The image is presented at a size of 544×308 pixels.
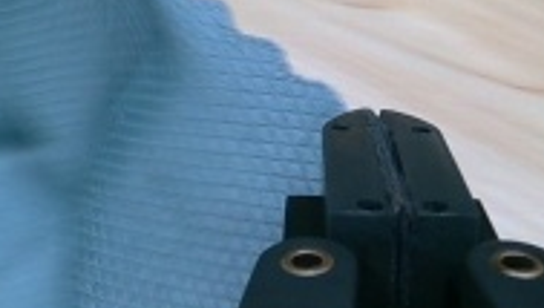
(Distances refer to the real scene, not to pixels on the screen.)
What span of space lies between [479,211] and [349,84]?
12.2 cm

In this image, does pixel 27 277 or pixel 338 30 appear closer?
pixel 27 277

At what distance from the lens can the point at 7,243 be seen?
17.0cm

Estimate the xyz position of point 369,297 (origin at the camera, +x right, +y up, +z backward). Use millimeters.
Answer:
(13, -19, -80)

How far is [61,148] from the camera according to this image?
17.6cm

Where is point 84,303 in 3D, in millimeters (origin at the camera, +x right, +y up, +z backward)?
(-43, -35, -152)

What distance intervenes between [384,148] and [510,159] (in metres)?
0.097

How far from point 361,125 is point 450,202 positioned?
3.4cm

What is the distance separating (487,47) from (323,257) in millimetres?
153

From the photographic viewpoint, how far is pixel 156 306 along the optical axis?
0.429 feet

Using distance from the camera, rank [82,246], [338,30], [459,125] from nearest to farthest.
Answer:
[82,246]
[459,125]
[338,30]

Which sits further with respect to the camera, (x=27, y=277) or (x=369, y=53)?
(x=369, y=53)

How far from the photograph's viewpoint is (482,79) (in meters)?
0.197

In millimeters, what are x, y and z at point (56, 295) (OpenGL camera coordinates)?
(-52, -35, -159)

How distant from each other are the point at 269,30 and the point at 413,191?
13.5 centimetres

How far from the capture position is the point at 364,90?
195 mm

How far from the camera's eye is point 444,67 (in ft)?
0.654

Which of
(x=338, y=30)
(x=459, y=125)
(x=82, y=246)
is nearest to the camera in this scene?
(x=82, y=246)

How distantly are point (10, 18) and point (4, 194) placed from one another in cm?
5.4

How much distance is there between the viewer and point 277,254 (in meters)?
0.075

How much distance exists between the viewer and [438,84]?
0.642ft

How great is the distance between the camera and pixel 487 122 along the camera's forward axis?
18.8 centimetres

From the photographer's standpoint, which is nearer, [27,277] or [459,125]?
[27,277]
